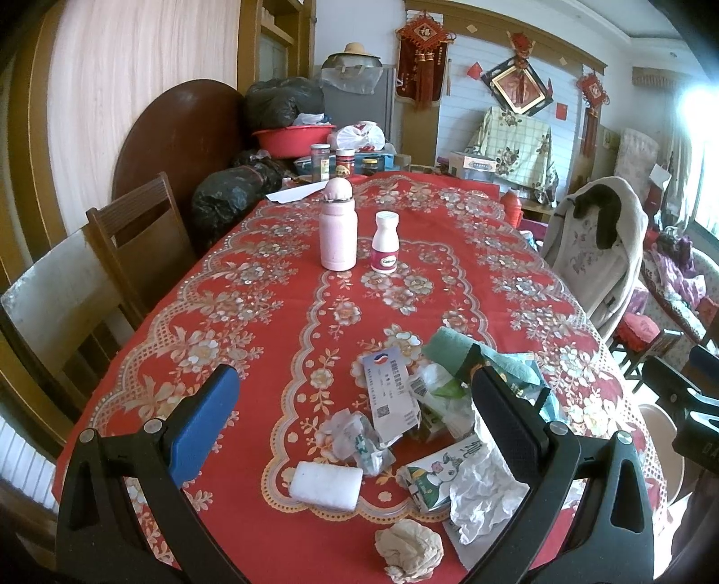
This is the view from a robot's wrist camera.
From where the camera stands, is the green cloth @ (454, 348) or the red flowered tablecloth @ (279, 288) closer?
the green cloth
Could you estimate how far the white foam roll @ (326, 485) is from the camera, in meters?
0.194 m
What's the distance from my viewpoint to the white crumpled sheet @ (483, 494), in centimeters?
17.1 cm
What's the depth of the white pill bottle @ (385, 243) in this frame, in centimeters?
48.9 cm
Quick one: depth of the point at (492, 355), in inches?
10.1 in
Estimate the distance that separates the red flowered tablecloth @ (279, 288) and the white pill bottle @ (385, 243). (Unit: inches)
8.1 in
